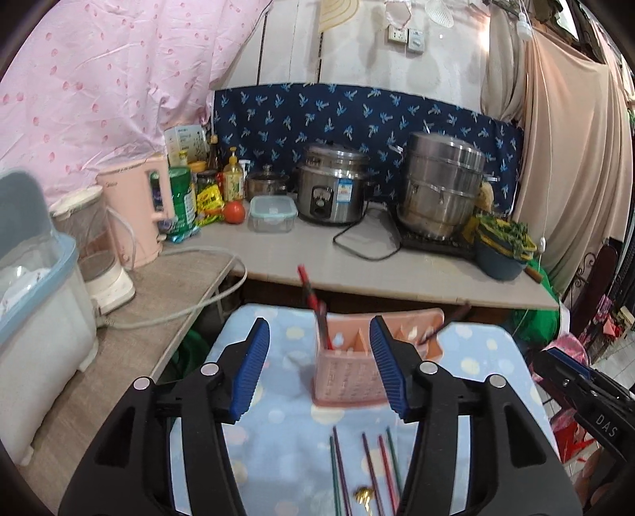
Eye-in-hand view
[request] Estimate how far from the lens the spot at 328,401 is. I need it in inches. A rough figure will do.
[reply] 13 in
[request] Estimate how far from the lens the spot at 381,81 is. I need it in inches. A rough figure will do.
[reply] 35 in
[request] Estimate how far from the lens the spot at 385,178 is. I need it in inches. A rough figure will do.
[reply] 41 in
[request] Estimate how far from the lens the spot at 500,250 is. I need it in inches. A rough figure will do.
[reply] 23 in
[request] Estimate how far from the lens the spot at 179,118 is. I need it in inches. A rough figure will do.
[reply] 30 in
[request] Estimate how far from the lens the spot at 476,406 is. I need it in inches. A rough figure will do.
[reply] 2 in
